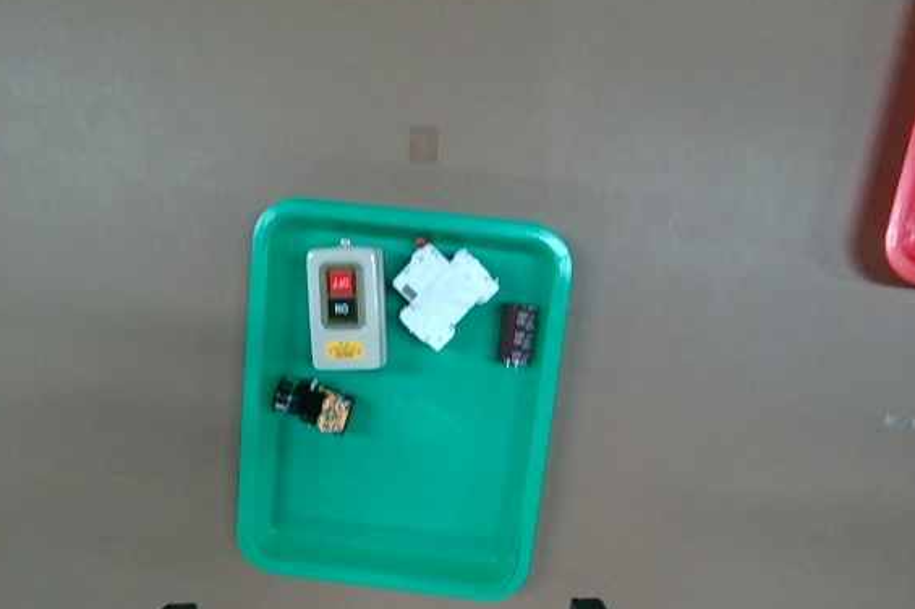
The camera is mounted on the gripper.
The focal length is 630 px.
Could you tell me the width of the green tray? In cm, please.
roughly 26.3 cm
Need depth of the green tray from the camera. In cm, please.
58.0 cm from the camera.
